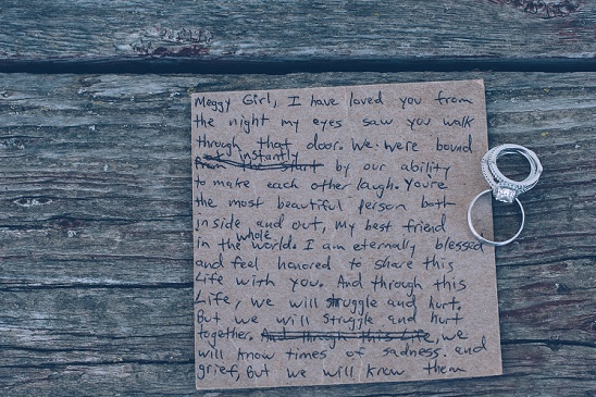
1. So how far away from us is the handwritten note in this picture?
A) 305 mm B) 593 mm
A)
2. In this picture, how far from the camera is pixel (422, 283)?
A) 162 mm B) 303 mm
B)
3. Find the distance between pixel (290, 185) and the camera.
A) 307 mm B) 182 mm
A)
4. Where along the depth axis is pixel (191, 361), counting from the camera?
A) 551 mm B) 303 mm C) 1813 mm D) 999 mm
B)
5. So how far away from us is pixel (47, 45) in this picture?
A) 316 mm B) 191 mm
A)
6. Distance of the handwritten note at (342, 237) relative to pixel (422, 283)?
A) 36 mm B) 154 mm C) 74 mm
A)
